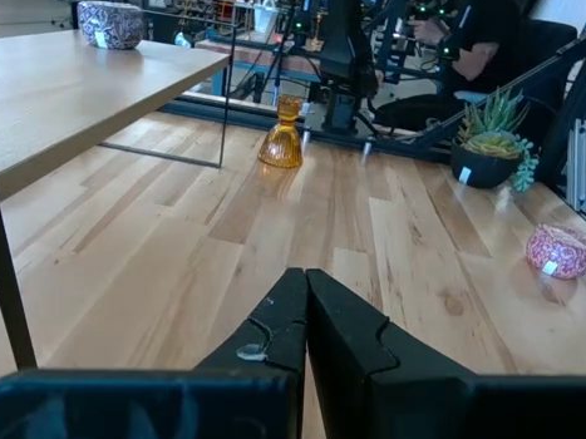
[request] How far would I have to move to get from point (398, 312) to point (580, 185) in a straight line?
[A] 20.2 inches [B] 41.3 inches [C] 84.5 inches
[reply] A
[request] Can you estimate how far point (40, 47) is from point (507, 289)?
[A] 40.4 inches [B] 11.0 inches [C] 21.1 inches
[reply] C
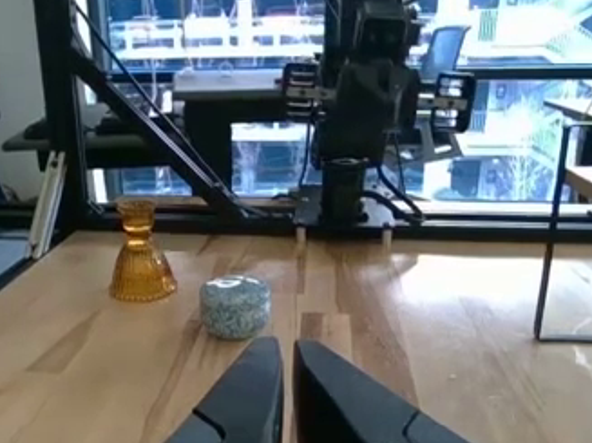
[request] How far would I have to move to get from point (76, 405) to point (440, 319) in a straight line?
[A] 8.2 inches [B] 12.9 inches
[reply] B
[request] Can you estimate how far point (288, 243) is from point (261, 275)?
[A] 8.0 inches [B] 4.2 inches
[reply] B
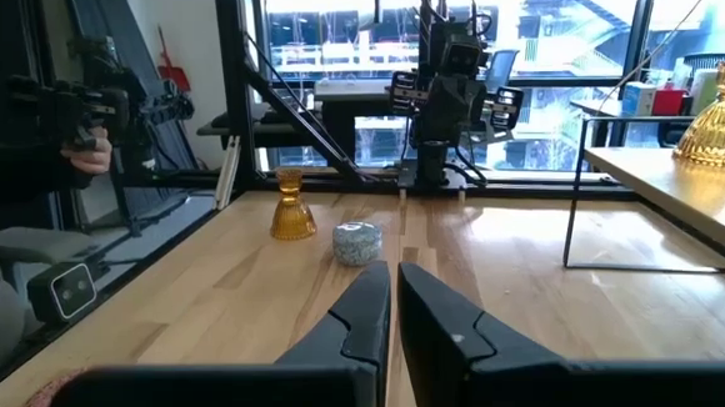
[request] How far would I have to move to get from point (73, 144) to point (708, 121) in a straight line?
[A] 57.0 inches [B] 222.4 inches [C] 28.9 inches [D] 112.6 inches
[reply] C
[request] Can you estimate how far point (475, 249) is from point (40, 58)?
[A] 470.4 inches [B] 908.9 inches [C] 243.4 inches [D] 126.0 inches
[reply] D
